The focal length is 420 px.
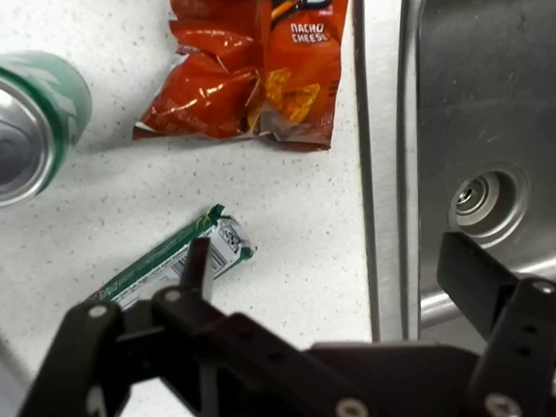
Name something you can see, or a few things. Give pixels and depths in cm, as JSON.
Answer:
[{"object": "green-and-white wrapped bar", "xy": [161, 269], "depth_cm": 27.7}]

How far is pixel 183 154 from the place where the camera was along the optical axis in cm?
27.5

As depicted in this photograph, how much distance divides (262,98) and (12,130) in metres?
0.111

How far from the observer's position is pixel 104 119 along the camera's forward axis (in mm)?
252

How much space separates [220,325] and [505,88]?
49.7 cm

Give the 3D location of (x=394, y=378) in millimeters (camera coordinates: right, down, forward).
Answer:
(23, 34, 87)

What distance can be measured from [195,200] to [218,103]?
0.095 metres

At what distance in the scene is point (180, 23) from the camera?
0.705ft

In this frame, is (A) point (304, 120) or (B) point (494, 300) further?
(A) point (304, 120)

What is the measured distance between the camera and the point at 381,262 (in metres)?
0.359

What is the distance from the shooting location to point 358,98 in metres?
0.298

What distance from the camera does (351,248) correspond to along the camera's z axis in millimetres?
346

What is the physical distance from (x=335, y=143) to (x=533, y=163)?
1.170 ft

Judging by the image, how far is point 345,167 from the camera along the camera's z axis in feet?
1.034

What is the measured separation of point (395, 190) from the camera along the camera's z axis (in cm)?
33.7

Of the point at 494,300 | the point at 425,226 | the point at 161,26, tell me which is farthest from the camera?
the point at 425,226

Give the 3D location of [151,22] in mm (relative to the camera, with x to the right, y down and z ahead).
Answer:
(-73, -108, 239)

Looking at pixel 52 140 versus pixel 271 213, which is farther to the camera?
pixel 271 213
